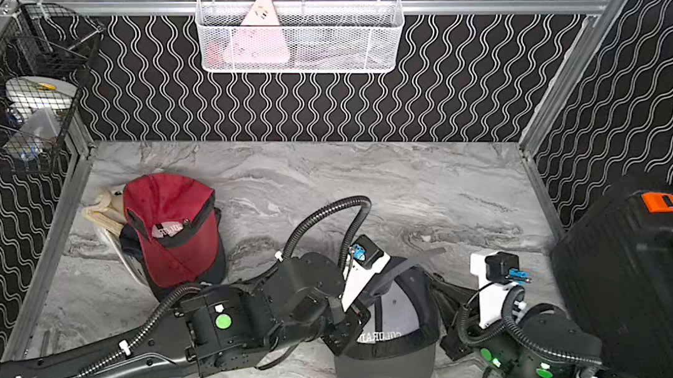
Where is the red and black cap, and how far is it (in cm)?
(173, 223), 95.3 cm
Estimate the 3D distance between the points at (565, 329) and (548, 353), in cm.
10.3
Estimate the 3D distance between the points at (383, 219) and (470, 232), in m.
0.196
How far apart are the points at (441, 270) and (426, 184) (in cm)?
24.5
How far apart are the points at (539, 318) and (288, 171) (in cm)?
75.2
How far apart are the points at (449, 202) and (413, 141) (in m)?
0.227
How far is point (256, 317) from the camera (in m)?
0.503
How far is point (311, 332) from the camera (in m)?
0.544
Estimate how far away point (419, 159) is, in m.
1.204
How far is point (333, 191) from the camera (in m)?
1.139
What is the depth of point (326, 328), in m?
0.559
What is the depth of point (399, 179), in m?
1.165
